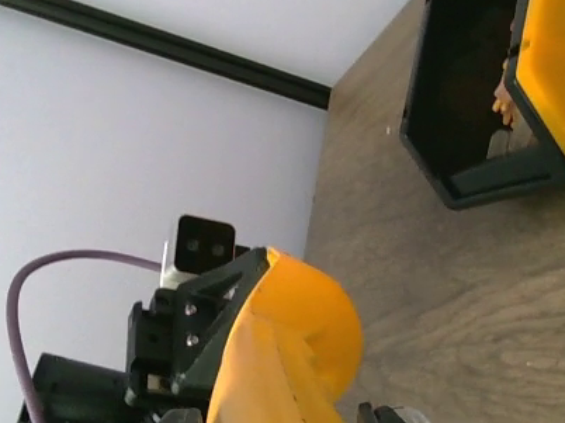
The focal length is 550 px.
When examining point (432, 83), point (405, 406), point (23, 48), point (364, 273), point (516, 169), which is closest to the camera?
point (516, 169)

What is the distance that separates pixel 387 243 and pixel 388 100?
0.19 meters

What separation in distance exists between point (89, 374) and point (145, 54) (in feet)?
2.02

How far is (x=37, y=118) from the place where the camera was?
2.536 ft

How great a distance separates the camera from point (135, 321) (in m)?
0.32

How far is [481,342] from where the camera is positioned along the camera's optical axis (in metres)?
0.37

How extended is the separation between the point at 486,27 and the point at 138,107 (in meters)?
0.55

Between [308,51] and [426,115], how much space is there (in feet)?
1.56

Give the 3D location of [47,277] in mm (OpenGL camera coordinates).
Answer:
(-315, -88, -720)

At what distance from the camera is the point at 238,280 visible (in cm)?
29.3

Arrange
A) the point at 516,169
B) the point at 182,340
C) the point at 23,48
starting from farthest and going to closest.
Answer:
the point at 23,48
the point at 516,169
the point at 182,340

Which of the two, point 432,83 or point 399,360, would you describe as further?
point 399,360

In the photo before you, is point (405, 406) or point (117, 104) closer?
point (405, 406)

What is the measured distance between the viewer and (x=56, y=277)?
0.72 meters

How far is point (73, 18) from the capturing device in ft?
2.62

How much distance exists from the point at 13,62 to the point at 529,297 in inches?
29.35

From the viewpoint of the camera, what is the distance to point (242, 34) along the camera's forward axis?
0.82 meters

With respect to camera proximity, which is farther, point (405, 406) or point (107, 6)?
point (107, 6)

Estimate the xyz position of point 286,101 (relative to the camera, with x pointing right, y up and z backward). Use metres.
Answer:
(0.005, 0.178, -0.907)

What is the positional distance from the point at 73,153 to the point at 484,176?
60.4cm

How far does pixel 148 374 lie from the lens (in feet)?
0.99

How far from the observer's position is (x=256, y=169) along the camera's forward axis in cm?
85.9

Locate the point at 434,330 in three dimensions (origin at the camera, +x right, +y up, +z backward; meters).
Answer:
(0.119, -0.093, -0.424)
